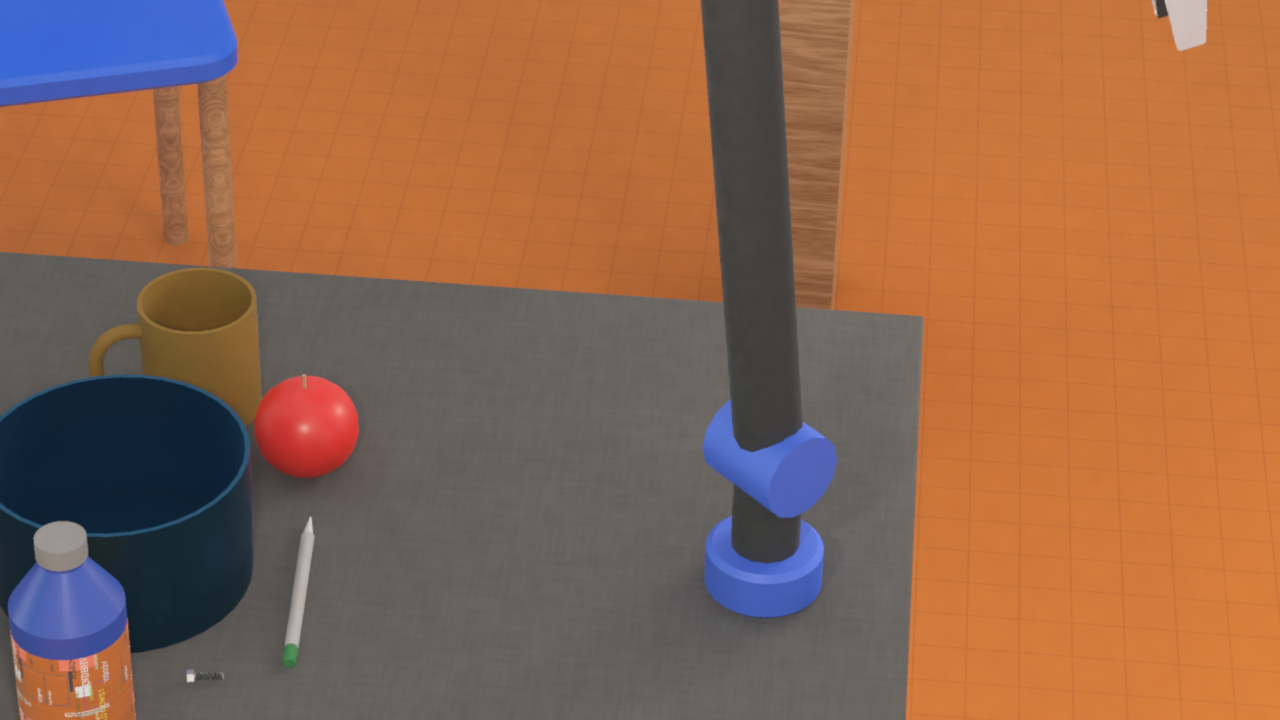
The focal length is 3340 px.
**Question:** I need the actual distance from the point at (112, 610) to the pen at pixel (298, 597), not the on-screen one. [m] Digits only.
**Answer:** 0.2

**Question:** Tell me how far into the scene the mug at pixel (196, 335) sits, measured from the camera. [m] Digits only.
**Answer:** 2.2

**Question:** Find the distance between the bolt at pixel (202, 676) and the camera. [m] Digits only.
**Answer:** 2.1

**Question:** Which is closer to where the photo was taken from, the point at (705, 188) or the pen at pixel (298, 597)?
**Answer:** pen at pixel (298, 597)

